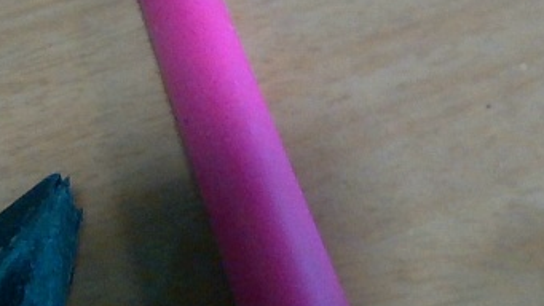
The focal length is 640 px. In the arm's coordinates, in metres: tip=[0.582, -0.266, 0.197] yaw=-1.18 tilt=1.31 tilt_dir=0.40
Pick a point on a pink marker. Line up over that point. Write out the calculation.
Pink marker: at (240, 198)
Where the gripper would land: (323, 229)
Error right in the image ≈ -0.014 m
Error up in the image ≈ -0.002 m
Image right, in the arm's axes = (cos(yaw), sin(yaw)) = (cos(-1.18), sin(-1.18)) = (0.381, -0.925)
Image up, in the arm's axes = (-sin(yaw), cos(yaw)) = (0.925, 0.381)
Move = error right × image right + error up × image up = -0.014 × (0.381, -0.925) + (-0.002) × (0.925, 0.381) = (-0.007, 0.012) m
New position = tip + move = (0.582, -0.266) + (-0.007, 0.012) = (0.575, -0.254) m
Length of the move = √((-0.007)² + 0.012²) = 0.014 m
Lined up before the move (within 0.02 m)? 0.014 < 0.02, so yes
